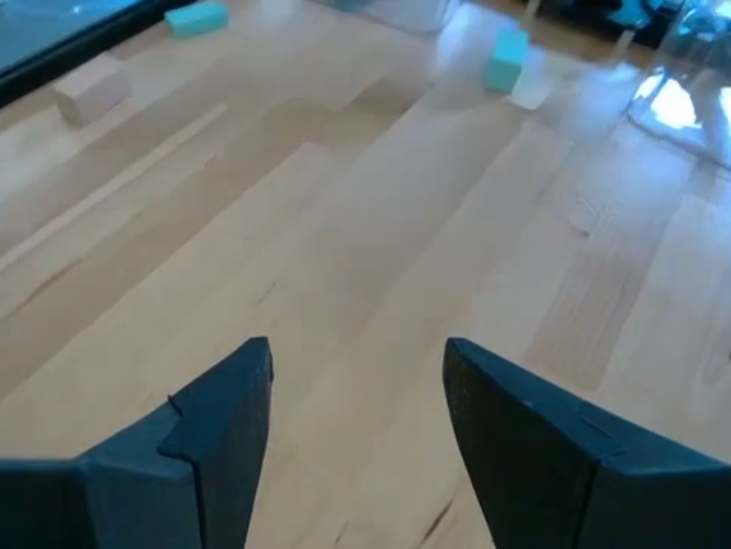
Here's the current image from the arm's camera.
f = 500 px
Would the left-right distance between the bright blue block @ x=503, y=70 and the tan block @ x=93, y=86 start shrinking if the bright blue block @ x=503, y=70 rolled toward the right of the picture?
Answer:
No.
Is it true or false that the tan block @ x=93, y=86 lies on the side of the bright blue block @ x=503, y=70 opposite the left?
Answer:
False.
